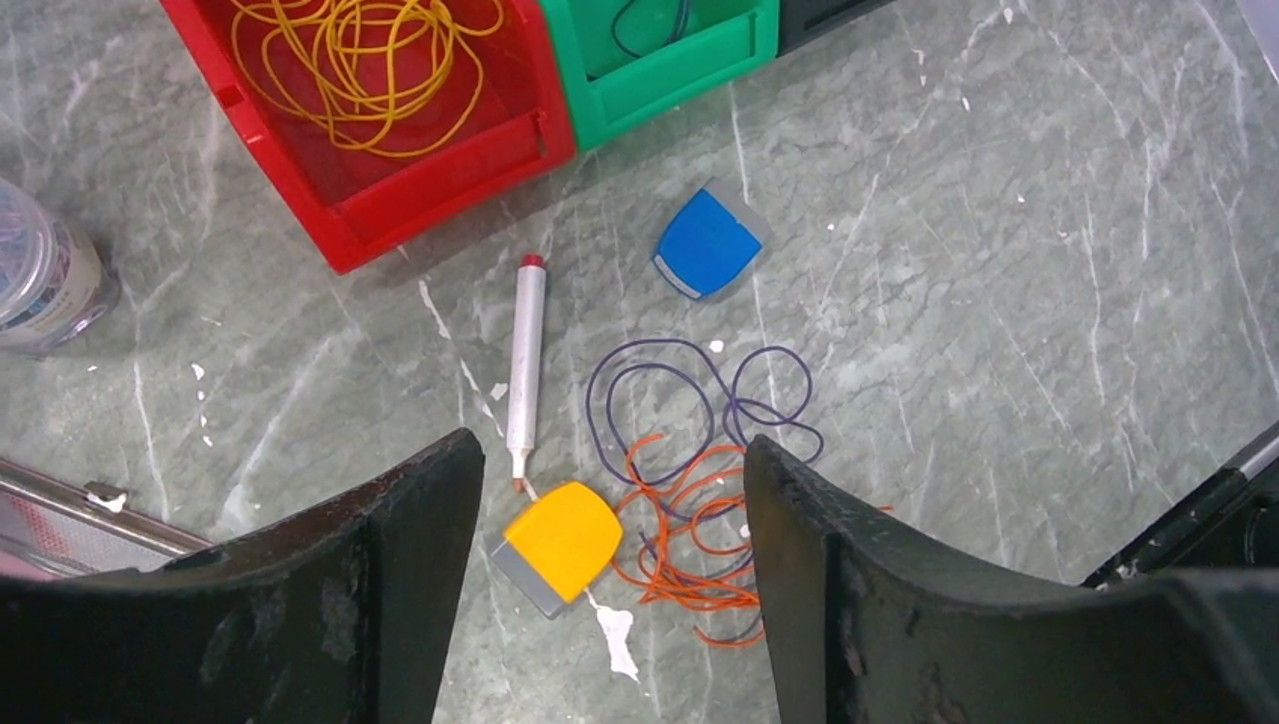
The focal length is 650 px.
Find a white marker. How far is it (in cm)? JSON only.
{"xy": [530, 282], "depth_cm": 30.9}
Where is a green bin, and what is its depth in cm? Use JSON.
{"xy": [619, 86], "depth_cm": 29.2}
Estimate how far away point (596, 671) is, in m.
0.31
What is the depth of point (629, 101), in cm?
30.0
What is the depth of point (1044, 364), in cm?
38.7
